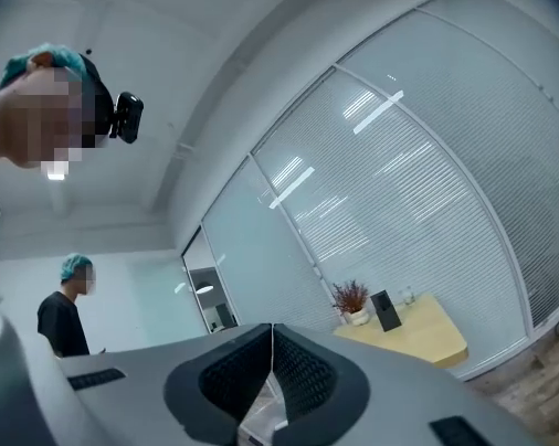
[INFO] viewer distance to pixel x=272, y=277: 1.36 meters
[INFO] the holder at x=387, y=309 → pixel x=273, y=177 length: 1.24 meters
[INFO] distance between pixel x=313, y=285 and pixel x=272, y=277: 0.38 meters
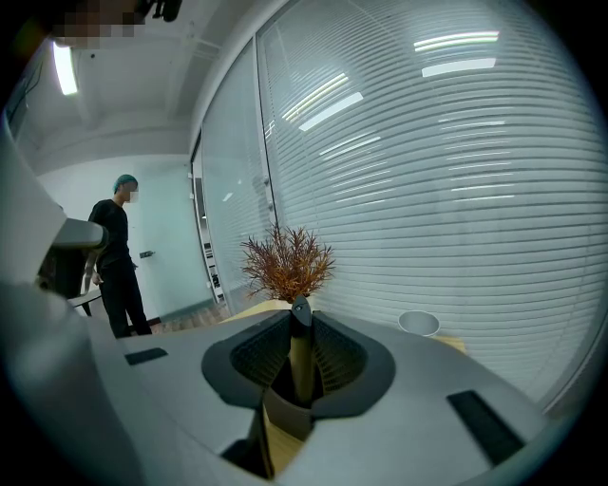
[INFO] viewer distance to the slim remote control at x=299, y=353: 0.10 meters
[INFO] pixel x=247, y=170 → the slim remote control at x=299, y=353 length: 0.71 meters
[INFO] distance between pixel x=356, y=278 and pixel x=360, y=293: 0.05 meters
